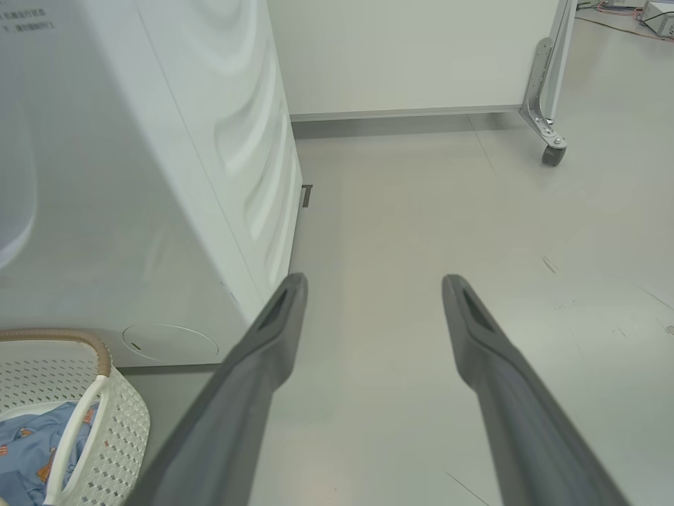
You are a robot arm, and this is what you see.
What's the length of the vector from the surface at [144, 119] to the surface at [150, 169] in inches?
1.4
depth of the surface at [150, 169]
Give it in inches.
10.5
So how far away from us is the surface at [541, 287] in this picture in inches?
22.1
